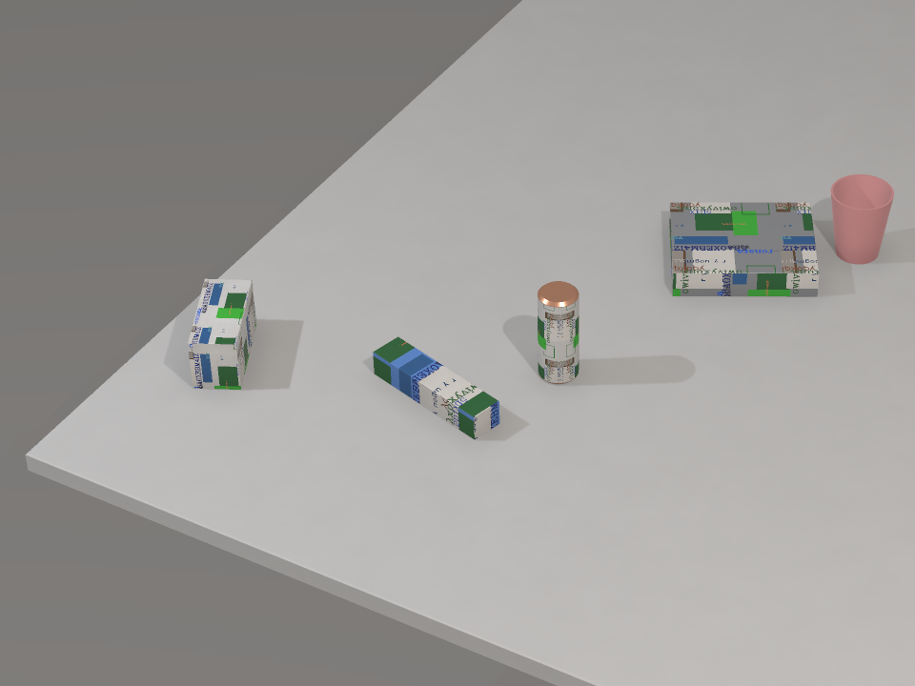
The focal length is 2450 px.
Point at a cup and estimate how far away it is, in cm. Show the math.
Position in the image: (860, 216)
Opposite edges: (862, 174), (862, 263)
Size in the image = 263 - 174 = 89 px
Real size ≈ 12.2 cm
Depth = focal length * real size / size in the image = 2450 * 12.2 / 89 = 335.8 cm
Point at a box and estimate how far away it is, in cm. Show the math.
Position in the image: (742, 249)
Opposite edges: (670, 249), (815, 249)
Size in the image = 815 - 670 = 145 px
Real size ≈ 19.7 cm
Depth = focal length * real size / size in the image = 2450 * 19.7 / 145 = 332.9 cm
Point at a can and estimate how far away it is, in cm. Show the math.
Position in the image: (558, 332)
Opposite edges: (558, 281), (558, 383)
Size in the image = 383 - 281 = 102 px
Real size ≈ 13.9 cm
Depth = focal length * real size / size in the image = 2450 * 13.9 / 102 = 333.9 cm
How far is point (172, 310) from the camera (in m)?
4.50
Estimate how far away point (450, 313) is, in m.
3.31
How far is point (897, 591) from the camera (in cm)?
287.4
